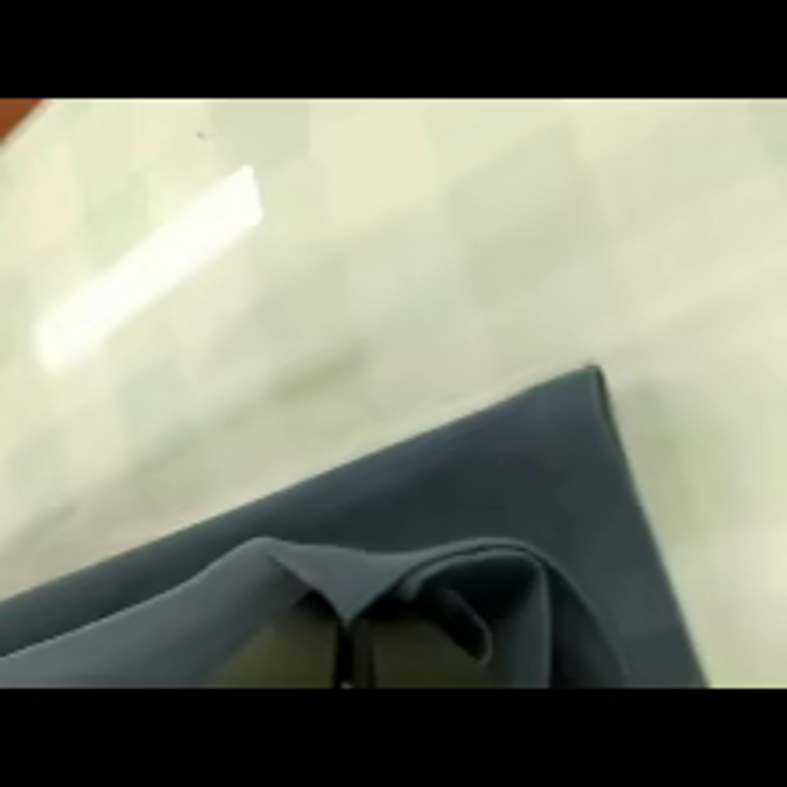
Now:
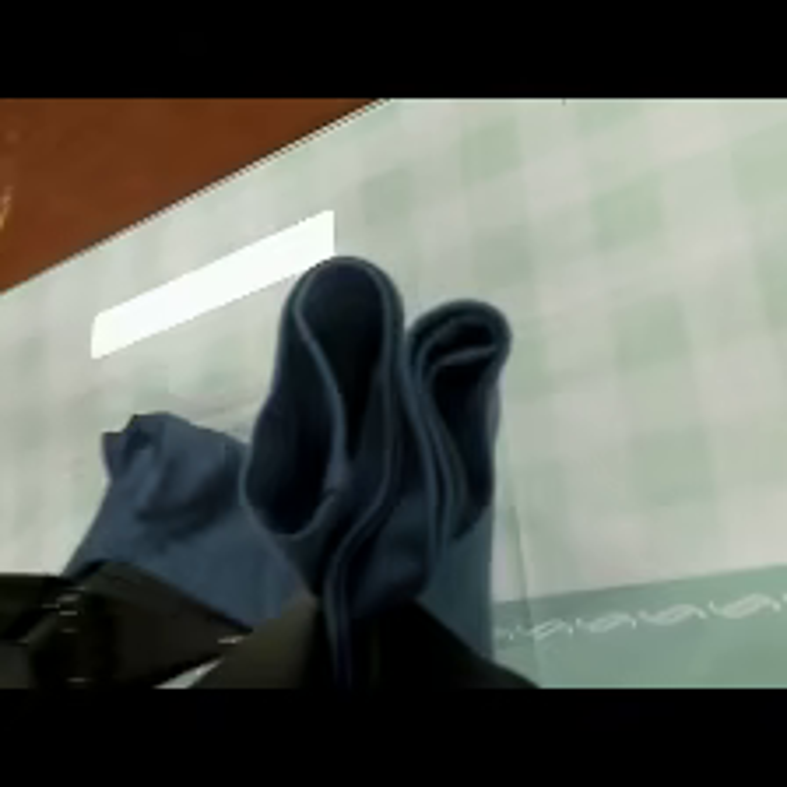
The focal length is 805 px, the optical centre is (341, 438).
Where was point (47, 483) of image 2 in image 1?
out of view
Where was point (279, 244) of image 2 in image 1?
out of view
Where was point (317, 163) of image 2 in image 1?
out of view
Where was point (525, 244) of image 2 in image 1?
[177, 422]
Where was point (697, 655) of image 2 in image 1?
out of view
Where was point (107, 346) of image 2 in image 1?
out of view
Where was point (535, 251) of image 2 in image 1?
[191, 434]
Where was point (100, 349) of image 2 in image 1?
out of view
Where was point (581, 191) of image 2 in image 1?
[234, 328]
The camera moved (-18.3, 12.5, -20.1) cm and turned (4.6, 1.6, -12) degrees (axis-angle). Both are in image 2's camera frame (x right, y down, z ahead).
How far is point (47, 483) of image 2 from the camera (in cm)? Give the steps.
Match in image 1: out of view, so can't triangulate
Estimated depth: about 71.5 cm
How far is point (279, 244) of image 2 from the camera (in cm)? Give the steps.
Match in image 1: out of view, so can't triangulate
Estimated depth: about 61.5 cm
